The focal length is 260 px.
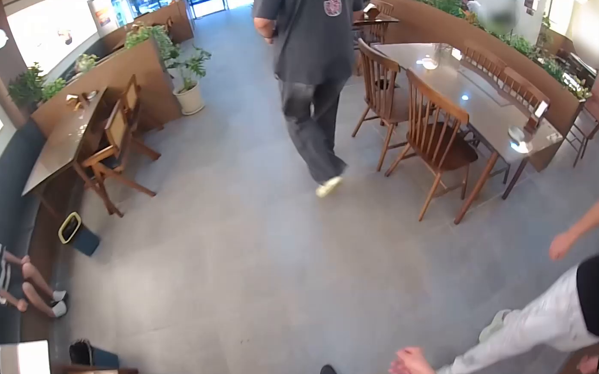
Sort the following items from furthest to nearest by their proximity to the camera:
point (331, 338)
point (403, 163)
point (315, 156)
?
1. point (403, 163)
2. point (315, 156)
3. point (331, 338)

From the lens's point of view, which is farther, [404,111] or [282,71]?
[404,111]

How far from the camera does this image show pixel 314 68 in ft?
3.708

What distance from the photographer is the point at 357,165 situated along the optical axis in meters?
1.779

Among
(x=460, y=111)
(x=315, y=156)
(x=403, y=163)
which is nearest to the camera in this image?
(x=460, y=111)

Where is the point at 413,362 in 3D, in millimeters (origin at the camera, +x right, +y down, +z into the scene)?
(260, 388, 454)

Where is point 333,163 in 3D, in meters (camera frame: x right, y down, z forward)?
(0.196, -0.135, 1.497)

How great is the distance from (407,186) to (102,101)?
243.8 cm

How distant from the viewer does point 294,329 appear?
1.191m

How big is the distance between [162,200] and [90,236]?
70.6 centimetres

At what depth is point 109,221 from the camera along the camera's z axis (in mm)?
1678

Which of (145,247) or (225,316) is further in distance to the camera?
(145,247)

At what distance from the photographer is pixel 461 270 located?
129.4 cm

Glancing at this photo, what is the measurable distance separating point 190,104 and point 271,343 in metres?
2.166

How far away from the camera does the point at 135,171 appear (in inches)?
77.86

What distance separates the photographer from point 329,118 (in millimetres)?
1540

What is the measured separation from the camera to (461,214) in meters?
1.446

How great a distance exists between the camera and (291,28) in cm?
98.1

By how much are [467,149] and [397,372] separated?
1342 millimetres

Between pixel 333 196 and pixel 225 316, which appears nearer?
pixel 225 316

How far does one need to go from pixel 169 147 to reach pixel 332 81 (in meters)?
1.538

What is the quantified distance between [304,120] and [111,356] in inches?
72.47

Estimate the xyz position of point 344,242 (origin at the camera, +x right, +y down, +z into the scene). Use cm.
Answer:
(24.8, 30.4, 141.3)
